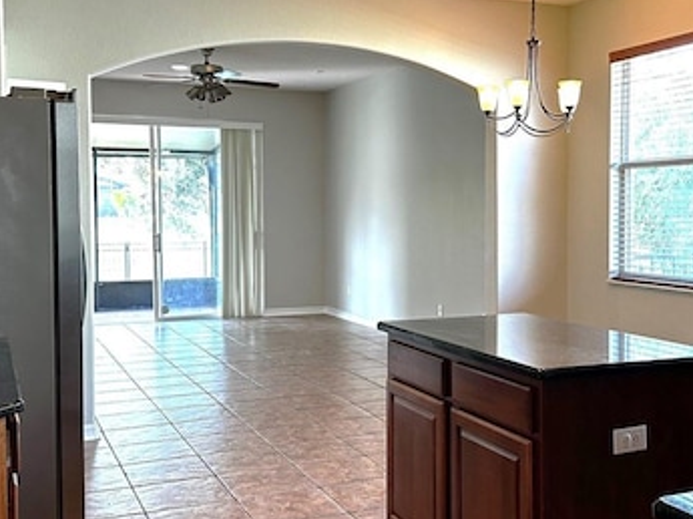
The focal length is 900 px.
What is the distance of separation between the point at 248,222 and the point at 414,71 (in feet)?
10.2

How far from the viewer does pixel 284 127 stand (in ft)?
35.7

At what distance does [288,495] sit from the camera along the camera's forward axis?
166 inches

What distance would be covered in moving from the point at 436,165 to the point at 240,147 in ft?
10.2

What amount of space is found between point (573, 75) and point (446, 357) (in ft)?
12.7

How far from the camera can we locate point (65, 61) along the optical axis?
5.17 m

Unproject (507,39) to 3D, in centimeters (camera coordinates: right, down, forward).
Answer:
(111, -152, 612)

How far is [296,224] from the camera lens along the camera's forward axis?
11.0 metres

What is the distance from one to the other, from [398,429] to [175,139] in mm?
7997

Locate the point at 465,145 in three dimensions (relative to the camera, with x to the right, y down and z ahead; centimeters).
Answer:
(107, -102, 800)

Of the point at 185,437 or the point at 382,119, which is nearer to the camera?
the point at 185,437

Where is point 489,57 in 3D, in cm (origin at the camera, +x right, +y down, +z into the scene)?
(98, -138, 608)

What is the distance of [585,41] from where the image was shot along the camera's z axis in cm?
606

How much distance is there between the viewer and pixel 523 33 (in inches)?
242

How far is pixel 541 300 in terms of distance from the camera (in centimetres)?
630

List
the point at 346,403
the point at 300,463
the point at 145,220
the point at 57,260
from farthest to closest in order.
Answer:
the point at 145,220
the point at 346,403
the point at 300,463
the point at 57,260

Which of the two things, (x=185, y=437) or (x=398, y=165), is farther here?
(x=398, y=165)

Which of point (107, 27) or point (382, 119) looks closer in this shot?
point (107, 27)

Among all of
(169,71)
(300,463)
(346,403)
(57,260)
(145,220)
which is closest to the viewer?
(57,260)

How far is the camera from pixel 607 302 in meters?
5.92

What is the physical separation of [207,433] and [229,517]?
1.48m

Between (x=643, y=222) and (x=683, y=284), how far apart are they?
562 millimetres

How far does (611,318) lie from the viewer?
19.3 ft
